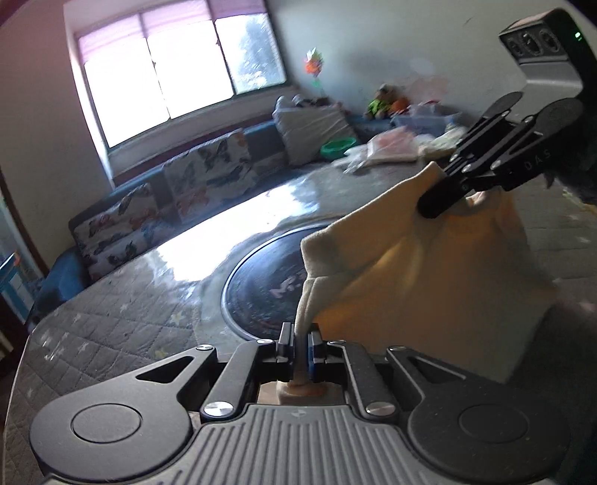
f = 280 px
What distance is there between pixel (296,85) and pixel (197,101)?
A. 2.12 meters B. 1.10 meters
B.

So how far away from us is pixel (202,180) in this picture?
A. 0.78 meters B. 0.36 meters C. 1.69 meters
C.

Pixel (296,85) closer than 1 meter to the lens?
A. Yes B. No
B.

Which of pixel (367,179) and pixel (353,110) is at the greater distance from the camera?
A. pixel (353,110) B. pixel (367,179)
A.

